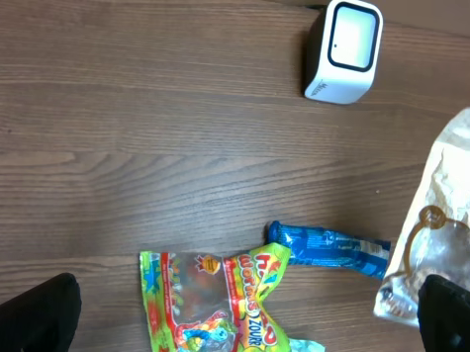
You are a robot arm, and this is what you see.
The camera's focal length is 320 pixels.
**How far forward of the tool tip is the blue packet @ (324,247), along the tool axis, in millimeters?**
267 millimeters.

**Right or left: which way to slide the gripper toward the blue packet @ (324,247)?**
Right.

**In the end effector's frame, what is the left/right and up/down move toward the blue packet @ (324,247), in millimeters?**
Right 104 millimeters, down 193 millimeters.

